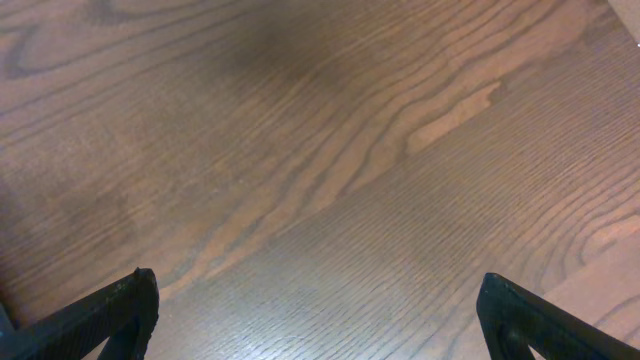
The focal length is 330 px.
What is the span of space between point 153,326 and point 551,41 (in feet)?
1.390

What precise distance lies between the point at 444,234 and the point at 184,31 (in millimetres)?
317

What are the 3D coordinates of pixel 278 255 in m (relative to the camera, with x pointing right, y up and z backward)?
(-0.035, -0.070, -0.296)

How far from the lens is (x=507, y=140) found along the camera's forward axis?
32.2 cm

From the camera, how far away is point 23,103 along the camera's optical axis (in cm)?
29.5

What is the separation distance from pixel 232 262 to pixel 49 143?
7.85 inches

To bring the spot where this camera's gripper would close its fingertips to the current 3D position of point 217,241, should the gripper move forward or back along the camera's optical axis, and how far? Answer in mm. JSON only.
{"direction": "forward", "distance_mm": 199}

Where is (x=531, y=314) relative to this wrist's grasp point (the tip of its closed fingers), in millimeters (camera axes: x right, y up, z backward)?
(48, 4, 23)

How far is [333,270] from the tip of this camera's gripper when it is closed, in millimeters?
210

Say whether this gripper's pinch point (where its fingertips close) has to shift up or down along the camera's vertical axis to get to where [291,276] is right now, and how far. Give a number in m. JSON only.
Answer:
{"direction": "down", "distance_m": 0.054}

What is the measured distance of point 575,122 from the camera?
0.329 m

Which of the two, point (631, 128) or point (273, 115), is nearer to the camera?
point (273, 115)

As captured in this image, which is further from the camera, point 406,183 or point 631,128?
point 631,128

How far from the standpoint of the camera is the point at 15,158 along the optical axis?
0.950 ft

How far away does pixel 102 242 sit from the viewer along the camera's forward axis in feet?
0.943

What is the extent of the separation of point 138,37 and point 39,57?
0.091 metres

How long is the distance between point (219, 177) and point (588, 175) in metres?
0.365

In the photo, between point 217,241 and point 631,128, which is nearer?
point 217,241

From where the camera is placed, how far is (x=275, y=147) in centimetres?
30.6

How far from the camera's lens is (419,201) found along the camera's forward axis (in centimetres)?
31.0

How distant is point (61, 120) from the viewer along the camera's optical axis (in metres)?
0.296

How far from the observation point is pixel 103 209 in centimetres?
29.0

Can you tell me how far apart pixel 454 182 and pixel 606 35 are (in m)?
0.234

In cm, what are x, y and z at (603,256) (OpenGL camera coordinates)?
(28.2, -7.7, -31.6)

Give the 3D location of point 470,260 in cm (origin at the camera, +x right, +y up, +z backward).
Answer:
(14.6, -7.8, -30.7)
